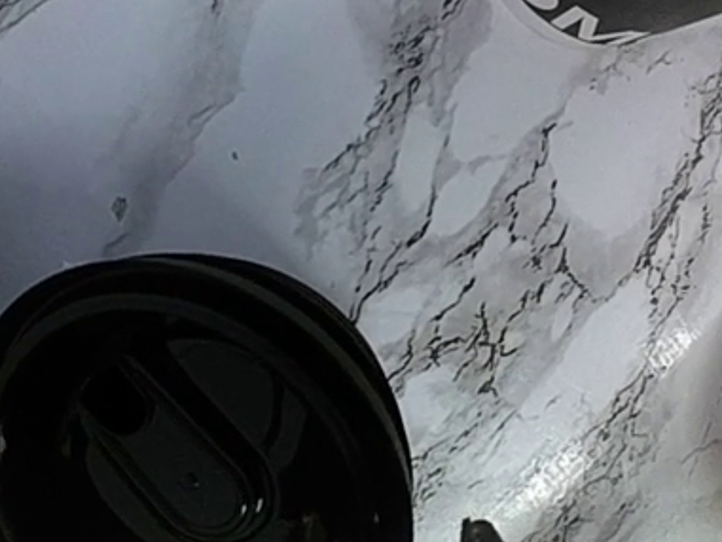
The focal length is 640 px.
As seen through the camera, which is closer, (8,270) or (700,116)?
(8,270)

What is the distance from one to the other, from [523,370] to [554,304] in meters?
0.021

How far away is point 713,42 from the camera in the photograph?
0.187 m

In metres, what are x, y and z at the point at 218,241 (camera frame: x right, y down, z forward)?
(-0.037, -0.007, 0.165)

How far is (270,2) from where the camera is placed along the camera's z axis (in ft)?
0.539

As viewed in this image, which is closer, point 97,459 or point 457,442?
point 97,459

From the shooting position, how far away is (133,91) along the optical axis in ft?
0.524

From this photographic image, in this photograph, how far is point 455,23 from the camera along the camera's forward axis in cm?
17.3

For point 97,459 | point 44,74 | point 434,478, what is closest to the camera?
point 97,459

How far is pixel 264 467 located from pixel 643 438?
124 millimetres

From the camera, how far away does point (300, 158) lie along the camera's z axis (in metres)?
0.168

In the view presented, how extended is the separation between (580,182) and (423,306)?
0.060 meters

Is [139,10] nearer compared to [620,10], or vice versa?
[620,10]

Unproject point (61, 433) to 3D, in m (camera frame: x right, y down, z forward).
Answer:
(-0.067, 0.037, 0.131)

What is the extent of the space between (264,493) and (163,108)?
0.100 meters

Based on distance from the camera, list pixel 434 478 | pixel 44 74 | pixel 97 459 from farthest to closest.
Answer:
pixel 434 478 > pixel 44 74 > pixel 97 459

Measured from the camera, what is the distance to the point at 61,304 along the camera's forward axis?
4.52 inches

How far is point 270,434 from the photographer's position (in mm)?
135

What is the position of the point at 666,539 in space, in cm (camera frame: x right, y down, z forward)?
(10.4, 9.5, 19.2)

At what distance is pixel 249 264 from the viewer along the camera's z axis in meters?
0.165

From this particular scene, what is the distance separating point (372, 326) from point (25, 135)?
109mm

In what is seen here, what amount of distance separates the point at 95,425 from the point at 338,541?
59 mm

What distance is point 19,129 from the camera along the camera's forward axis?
0.155m
